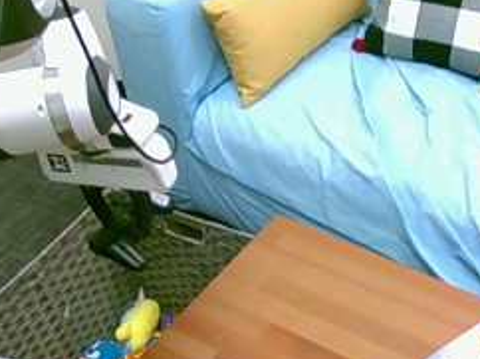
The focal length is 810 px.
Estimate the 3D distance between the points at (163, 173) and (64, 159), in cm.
15.0
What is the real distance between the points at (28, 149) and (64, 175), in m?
0.202
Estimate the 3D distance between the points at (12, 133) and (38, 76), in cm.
7.4
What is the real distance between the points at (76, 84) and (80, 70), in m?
0.019
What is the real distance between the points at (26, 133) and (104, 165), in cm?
19.1
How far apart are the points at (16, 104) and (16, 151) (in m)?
0.059
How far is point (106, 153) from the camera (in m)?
1.117
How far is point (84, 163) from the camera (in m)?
1.139
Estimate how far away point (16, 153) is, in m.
0.965
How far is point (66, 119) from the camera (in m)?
0.948
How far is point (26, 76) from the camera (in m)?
0.945
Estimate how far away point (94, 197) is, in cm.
119.2
